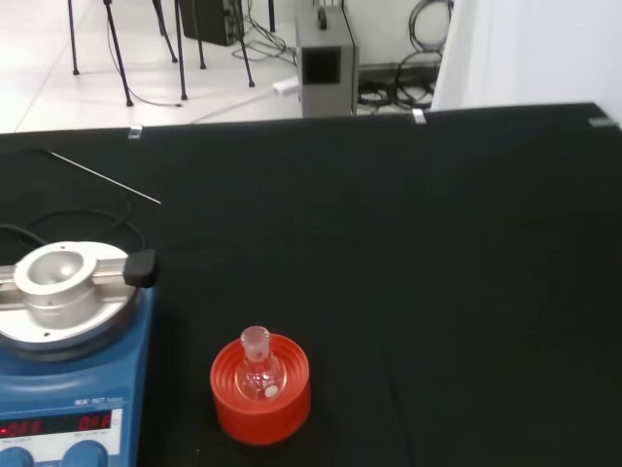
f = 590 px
How much extra distance from the camera does point (550, 44) have compared with the stirrer at (67, 332)?
A: 785 mm
B: 155 mm
C: 267 mm
D: 458 mm
A
Of point (320, 186) and the flask at (259, 367), which lies nearer to the camera?
A: the flask at (259, 367)
B: point (320, 186)
A
If I'm looking through this camera, how far away is point (410, 119)?
A: 582 mm
B: 1920 mm
C: 1058 mm
C
The flask at (259, 367) is how far from point (320, 186)?
A: 398 mm
B: 1637 mm
C: 3318 mm
D: 807 mm
A
From this vantage point, how far off is point (3, 98)?
A: 12554 mm
B: 7610 mm
C: 2796 mm
D: 4613 mm
C
Find the distance between point (410, 119) and the stirrer at (67, 332).
A: 708 mm
B: 441 mm
A
I'd like the distance from the camera to point (42, 77).
A: 2974 mm
B: 4845 mm
A
